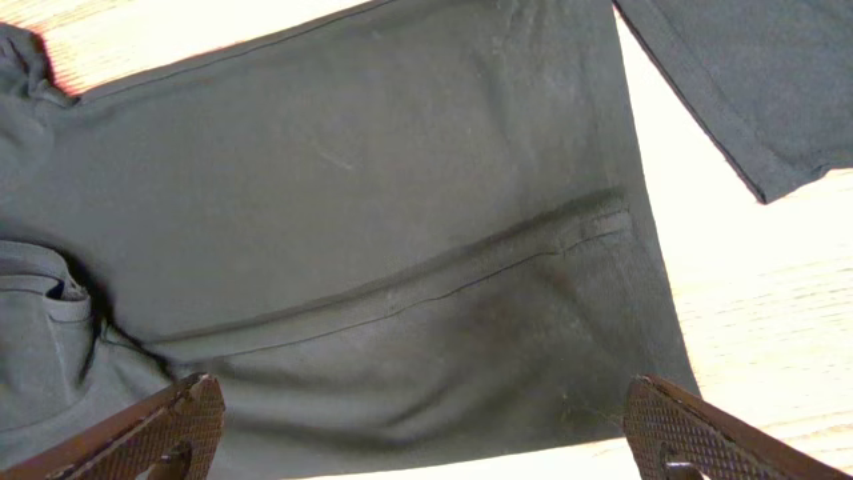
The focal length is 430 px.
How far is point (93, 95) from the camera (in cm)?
31.3
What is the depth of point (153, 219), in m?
0.314
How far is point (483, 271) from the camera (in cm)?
27.7
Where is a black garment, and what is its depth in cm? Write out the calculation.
Position in the image: (341, 200)
Edges: (67, 257), (651, 217)
Apparent span = √((651 − 67)² + (257 − 217)²) = 585 px
Actual span ≈ 41.7 cm
Depth = focal length × actual span ÷ apparent span = 430 × 41.7 ÷ 585 = 30.7 cm
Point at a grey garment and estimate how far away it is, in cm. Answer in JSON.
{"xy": [753, 58], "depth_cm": 24.4}
